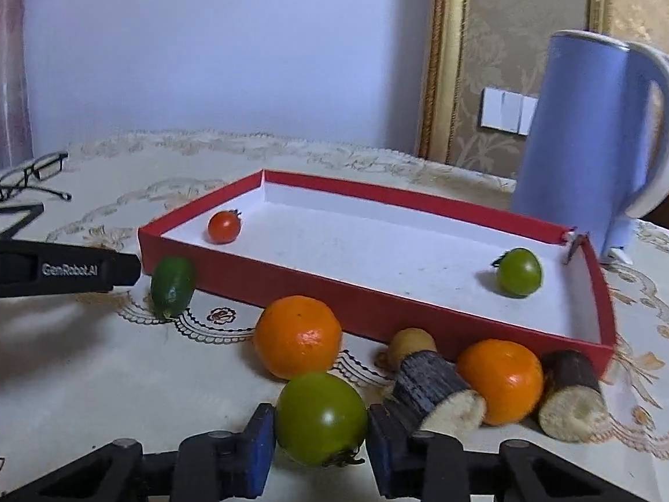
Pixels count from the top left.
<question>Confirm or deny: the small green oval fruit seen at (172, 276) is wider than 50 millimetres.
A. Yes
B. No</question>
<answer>B.</answer>
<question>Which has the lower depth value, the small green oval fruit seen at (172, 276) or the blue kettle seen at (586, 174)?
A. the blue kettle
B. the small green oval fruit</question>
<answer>B.</answer>
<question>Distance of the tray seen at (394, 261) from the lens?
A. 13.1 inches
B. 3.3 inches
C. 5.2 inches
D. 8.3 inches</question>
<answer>A.</answer>
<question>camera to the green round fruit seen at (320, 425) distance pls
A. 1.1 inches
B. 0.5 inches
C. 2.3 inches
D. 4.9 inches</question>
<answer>D.</answer>
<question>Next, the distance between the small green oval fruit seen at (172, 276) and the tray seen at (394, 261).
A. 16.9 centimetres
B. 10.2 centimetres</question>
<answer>A.</answer>
